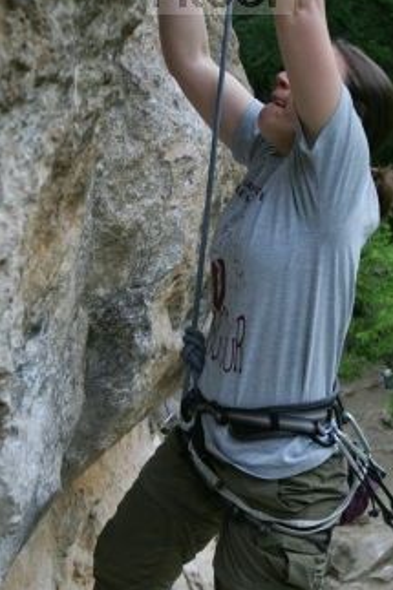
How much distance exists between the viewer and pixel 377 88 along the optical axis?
3.24 metres

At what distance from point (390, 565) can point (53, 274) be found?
31.7 ft

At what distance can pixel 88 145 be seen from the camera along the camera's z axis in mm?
2943

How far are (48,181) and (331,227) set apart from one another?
29.7 inches

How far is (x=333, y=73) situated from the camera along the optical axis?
2.87 meters

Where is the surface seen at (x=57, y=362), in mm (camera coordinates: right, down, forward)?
(-372, 181, 3234)

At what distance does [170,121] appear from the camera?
4220 millimetres

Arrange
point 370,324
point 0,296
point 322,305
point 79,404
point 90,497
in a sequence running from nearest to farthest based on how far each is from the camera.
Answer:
point 0,296, point 322,305, point 79,404, point 90,497, point 370,324

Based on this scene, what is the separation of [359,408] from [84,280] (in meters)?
13.9

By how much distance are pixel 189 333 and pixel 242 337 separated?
20cm

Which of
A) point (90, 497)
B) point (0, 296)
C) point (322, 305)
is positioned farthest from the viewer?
point (90, 497)

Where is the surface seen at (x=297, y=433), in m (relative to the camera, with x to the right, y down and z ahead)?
(0.27, 0.37, 3.19)

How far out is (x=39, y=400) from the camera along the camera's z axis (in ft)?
10.0

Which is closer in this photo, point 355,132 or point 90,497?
point 355,132

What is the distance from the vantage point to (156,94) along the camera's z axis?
4.17 m

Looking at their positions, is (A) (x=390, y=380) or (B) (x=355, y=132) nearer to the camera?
(B) (x=355, y=132)

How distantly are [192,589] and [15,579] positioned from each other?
10.9 ft

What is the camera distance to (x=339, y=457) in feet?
11.0

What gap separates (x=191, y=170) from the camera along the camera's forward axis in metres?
4.34

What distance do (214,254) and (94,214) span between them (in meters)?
0.68

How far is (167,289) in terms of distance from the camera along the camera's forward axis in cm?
437

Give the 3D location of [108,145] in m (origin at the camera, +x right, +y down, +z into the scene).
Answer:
(-0.29, -0.49, 3.95)
